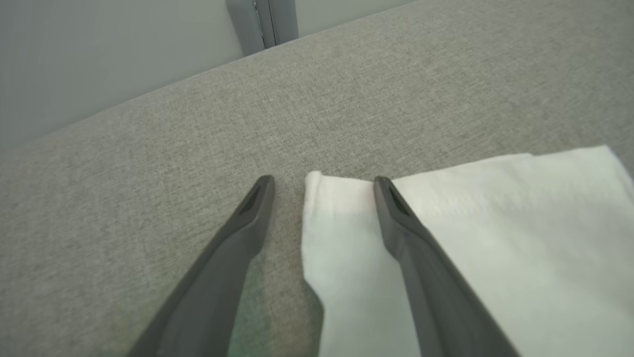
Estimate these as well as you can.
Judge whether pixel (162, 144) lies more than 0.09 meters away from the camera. Yes.
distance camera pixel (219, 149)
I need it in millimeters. About 112 millimeters from the camera.
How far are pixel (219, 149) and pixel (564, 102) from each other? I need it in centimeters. Straight line: 17.2 centimeters.
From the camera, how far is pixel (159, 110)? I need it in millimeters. 130 millimeters, roughly.
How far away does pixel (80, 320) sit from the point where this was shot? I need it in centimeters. Estimated at 8.1 centimeters.
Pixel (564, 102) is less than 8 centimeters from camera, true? No.
